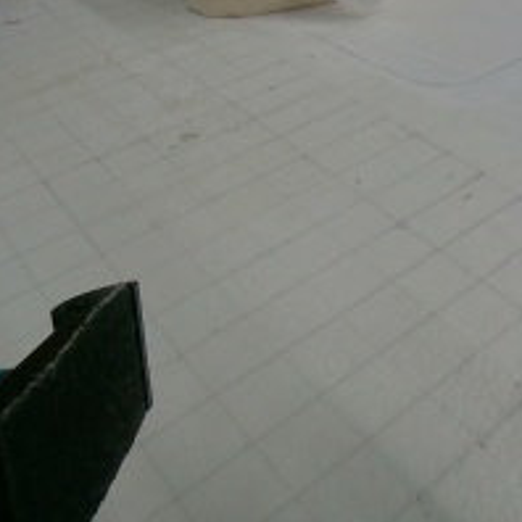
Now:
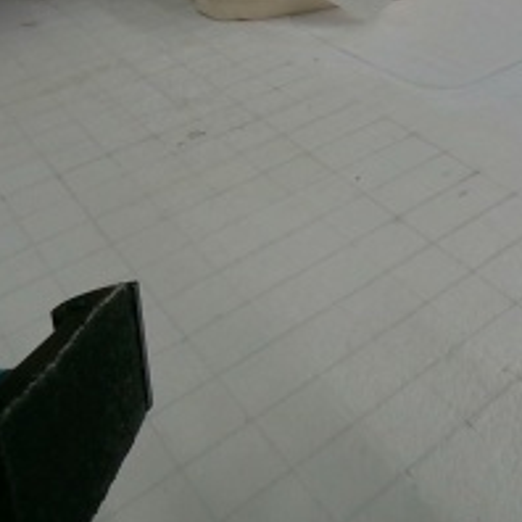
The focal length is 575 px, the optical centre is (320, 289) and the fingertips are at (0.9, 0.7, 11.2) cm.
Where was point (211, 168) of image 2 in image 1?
[205, 172]
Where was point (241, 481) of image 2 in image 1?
[242, 510]
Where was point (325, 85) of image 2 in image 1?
[322, 84]
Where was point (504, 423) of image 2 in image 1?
[519, 443]
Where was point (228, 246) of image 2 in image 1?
[224, 255]
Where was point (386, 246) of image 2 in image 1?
[390, 253]
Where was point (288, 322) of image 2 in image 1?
[289, 337]
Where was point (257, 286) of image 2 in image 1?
[255, 297]
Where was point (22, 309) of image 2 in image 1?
[7, 325]
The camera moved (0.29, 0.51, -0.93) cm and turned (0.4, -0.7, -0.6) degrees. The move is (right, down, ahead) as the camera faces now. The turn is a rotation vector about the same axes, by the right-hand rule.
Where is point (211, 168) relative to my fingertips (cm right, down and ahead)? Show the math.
Match in image 1: (205, 172)
Lens distortion: small
Corrected for the turn = (205, 172) rotated by (-0.4, 0.7, 0.6) degrees = (214, 175)
Shift in y = 175 - 168 = 7 px, too small to triangulate
Estimated depth ≈ 25.1 cm
Right of the camera = (x - centre x) · depth / focal length = (211 - 320) · 25.1 / 575 = -4.8 cm
Down from the camera = (y - centre y) · depth / focal length = (168 - 289) · 25.1 / 575 = -5.3 cm
From the fingertips = (right, down, depth) - fingertips = (-4.8, -5.3, 25.1) - (0.9, 0.7, 11.2) = (-5.7, -6.0, 13.9) cm
Is that point where the fingertips would close? no
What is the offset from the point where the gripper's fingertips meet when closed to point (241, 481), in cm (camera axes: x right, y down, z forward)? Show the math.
Match in image 1: (242, 510)
Lens distortion: small
Corrected for the turn = (242, 510) rotated by (-0.4, 0.7, 0.6) degrees = (247, 513)
Shift in y = 513 - 481 = 32 px
Pixels from centre = 513 - 289 = 224 px
Depth = (focal length · move down - pixels from centre · move ahead) / shift = (575 · 0.51 - 224 · (-0.93)) / 32 = (293.25 - (-208.32)) / 32 = 501.57 / 32 = 15.7 cm
Right of the camera = (x - centre x) · depth / focal length = (241 - 320) · 15.7 / 575 = -2.2 cm
Down from the camera = (y - centre y) · depth / focal length = (481 - 289) · 15.7 / 575 = 5.2 cm
From the fingertips = (right, down, depth) - fingertips = (-2.2, 5.2, 15.7) - (0.9, 0.7, 11.2) = (-3.1, 4.5, 4.5) cm
Is that point where the fingertips would close? no
